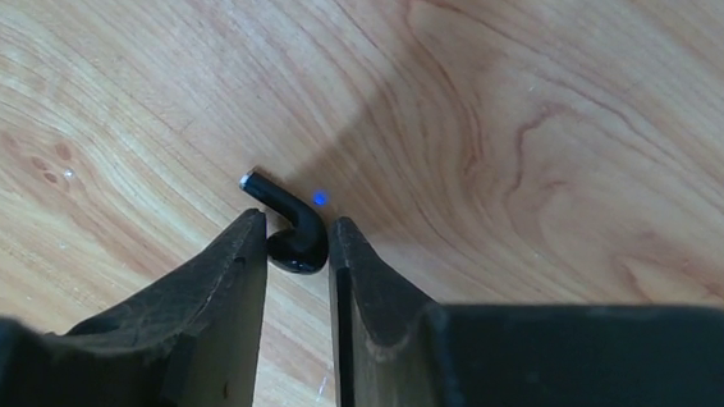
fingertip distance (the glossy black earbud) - 0.6 centimetres
